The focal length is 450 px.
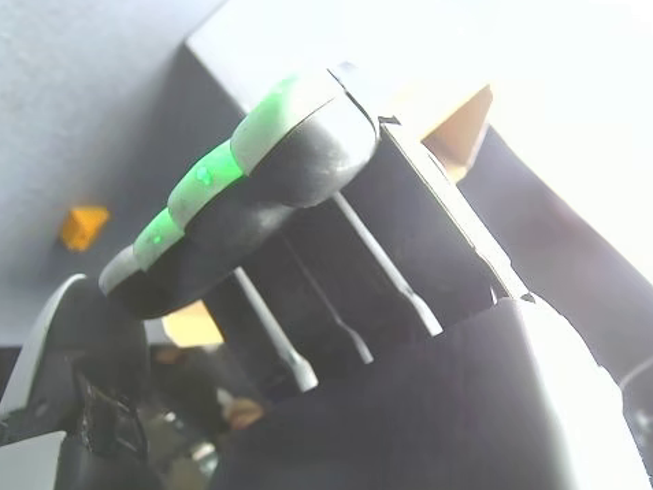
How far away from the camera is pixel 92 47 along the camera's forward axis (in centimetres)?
28.9

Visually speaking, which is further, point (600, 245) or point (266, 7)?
point (600, 245)

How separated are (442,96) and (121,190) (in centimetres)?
28.2

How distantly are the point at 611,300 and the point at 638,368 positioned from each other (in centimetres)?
9.3

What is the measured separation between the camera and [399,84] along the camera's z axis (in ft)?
0.95

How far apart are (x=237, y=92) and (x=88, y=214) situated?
18.0 cm

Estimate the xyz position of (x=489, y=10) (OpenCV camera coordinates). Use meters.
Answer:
(0.159, -0.228, 0.474)

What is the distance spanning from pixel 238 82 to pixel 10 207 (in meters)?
0.20

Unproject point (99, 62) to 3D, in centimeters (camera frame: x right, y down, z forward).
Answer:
(-14.6, -11.7, 29.9)

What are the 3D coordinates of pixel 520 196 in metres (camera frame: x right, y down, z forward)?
(0.274, -0.067, 0.660)

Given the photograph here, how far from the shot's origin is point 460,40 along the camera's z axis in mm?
289

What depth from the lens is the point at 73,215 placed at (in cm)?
38.0

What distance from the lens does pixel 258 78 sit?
1.019 ft

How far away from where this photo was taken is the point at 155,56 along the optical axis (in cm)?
32.5

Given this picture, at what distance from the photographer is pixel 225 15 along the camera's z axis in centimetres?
32.7

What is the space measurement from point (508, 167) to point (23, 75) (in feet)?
1.90

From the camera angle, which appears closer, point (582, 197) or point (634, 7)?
point (634, 7)

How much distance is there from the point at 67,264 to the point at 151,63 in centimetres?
22.0

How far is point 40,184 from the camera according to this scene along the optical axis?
33.8cm

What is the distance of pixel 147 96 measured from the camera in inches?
13.63
